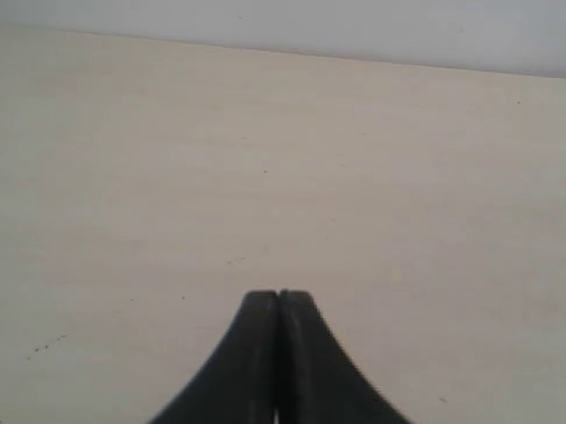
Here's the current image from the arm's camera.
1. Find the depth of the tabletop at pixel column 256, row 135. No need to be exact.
Approximately 51 cm.
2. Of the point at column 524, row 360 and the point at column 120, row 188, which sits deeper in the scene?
The point at column 120, row 188.
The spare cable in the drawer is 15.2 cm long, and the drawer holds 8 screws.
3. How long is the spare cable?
15.2 cm
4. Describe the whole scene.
A pale, beige surface with a few small dark marks fills most of the view. Two dark gripper fingers point in from the bottom edge, and a plain greyish strip runs along the top. Nothing is resting on the surface in view.
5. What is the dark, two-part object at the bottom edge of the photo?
The gripper's fingers
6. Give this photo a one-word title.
Emptiness
